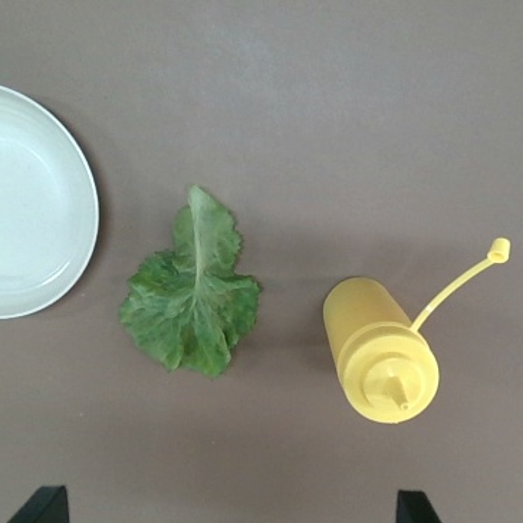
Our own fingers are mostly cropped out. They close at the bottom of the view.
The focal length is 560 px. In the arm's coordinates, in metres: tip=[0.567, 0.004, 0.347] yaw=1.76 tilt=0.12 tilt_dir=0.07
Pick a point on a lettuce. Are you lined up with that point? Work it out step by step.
Lettuce: pixel (193, 290)
Where the gripper would land: (264, 277)
Offset right in the image ≈ -0.063 m
Offset up in the image ≈ -0.007 m
Image right, in the arm's axes = (cos(yaw), sin(yaw)) = (cos(1.76), sin(1.76)) = (-0.188, 0.982)
Image up, in the arm's axes = (-sin(yaw), cos(yaw)) = (-0.982, -0.188)
Move = offset right · image right + offset up · image up = -0.063 · (-0.188, 0.982) + (-0.007) · (-0.982, -0.188) = (0.019, -0.061) m
Goal = tip + move = (0.567, 0.004) + (0.019, -0.061) = (0.586, -0.057) m
Length of the move = √(0.019² + (-0.061)²) = 0.064 m
Lined up (within 0.02 m)? 0.064 ≥ 0.02, so no
